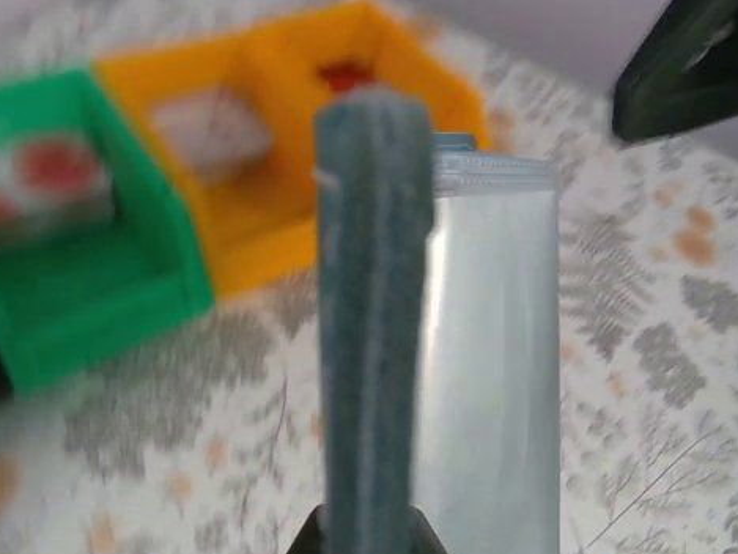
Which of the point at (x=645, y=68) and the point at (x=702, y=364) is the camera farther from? The point at (x=702, y=364) is farther.
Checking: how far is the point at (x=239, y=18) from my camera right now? Its depth is about 64.6 cm.
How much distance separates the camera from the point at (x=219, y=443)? About 39.2 cm.
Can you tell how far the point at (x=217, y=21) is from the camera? I'd say 63.6 cm.
